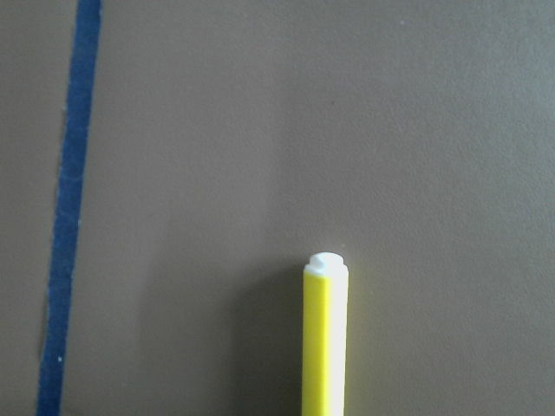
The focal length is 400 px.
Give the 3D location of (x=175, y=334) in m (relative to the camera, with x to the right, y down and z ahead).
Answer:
(-0.041, 0.050, 0.159)

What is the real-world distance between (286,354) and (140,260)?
68 millimetres

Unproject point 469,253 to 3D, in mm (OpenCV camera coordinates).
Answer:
(72, 18, 152)

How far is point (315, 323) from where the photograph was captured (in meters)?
0.146

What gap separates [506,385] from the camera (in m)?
0.154

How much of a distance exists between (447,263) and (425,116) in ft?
0.185

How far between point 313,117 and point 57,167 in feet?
0.332

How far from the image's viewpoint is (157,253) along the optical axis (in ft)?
0.515

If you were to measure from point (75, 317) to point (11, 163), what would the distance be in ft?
0.216

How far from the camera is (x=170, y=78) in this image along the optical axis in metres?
0.152

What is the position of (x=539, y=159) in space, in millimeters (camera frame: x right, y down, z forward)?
(97, -17, 149)

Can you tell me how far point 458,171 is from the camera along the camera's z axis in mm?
150

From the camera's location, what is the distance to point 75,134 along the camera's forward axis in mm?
155

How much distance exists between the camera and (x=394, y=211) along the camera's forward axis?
152 mm

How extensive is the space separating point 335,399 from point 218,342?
0.049 meters

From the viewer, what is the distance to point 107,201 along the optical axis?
0.513ft

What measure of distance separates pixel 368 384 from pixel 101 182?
13.0 centimetres

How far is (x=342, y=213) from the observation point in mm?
153
